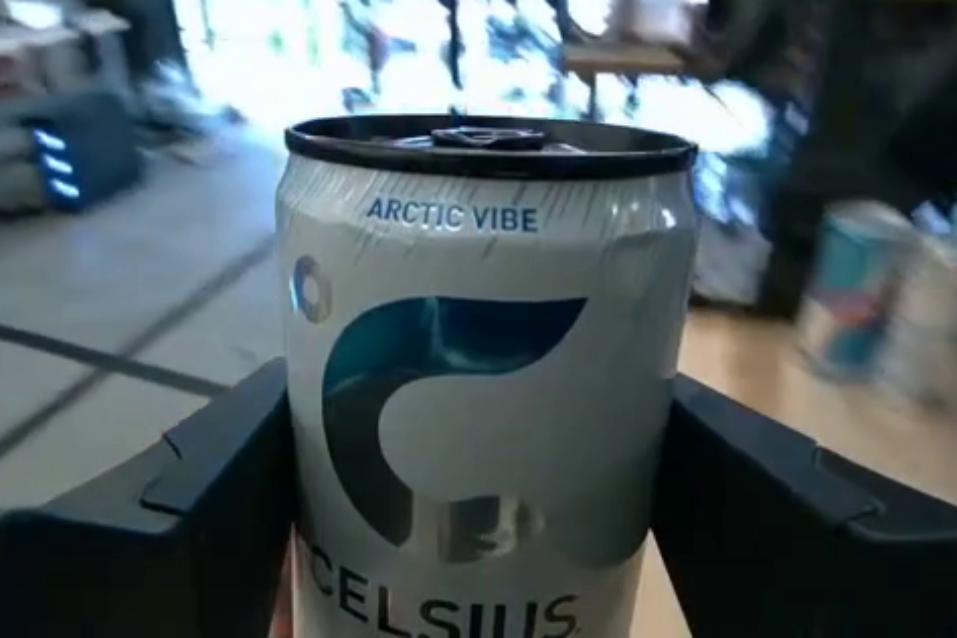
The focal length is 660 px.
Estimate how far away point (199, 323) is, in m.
2.248
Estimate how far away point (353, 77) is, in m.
4.278
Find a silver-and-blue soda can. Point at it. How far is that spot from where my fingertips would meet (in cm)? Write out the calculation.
Where the fingertips would meet: pixel (470, 394), depth ≈ 11.0 cm
Silver-and-blue soda can: pixel (486, 375), depth ≈ 7.0 cm
Ahead = object depth - fingertip depth = 7.0 - 11.0 = -4.0 cm
Right of the fingertips ≈ -0.2 cm
Down from the fingertips ≈ -0.9 cm
Straight-line distance = √(ahead² + right² + down²) = √((-4.0)² + (-0.2)² + (-0.9)²) = 4.1 cm
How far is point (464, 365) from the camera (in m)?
0.069
